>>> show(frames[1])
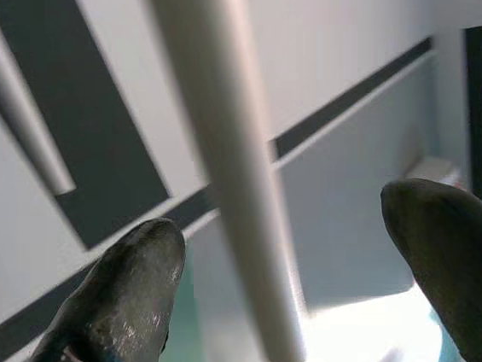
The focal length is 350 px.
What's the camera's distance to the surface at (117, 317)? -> Close to 7 cm.
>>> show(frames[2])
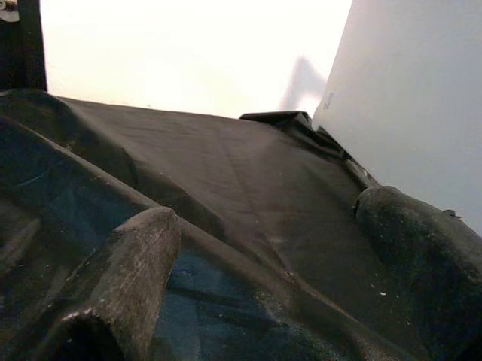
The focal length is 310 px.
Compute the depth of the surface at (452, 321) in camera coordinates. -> About 6 cm from the camera.
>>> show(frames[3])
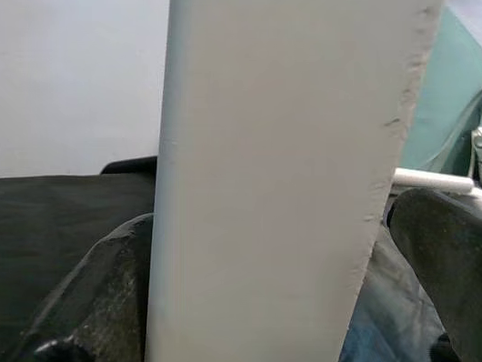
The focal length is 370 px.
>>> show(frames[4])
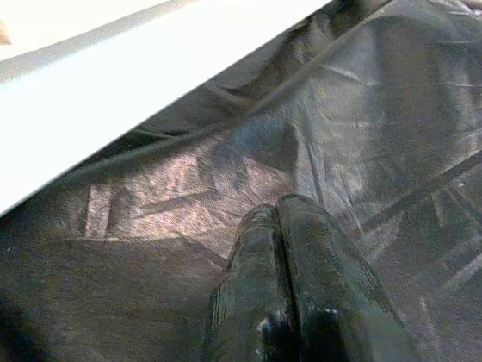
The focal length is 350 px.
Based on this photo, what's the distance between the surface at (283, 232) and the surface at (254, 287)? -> Just about 2 cm.
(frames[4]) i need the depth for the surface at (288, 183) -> That's 13 cm.
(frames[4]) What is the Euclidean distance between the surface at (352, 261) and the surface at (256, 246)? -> About 2 cm apart.
